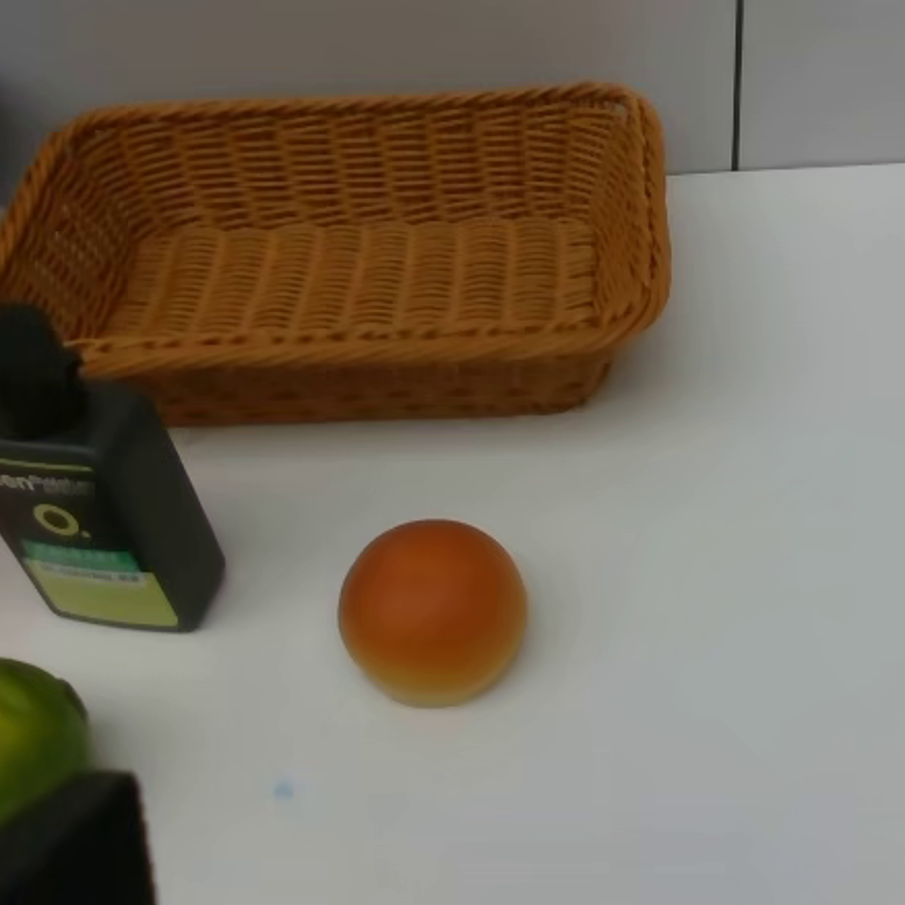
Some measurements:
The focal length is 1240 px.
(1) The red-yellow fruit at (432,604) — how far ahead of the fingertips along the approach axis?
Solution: Estimated 27.6 centimetres.
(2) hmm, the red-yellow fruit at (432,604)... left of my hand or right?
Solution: Going by the photo, left.
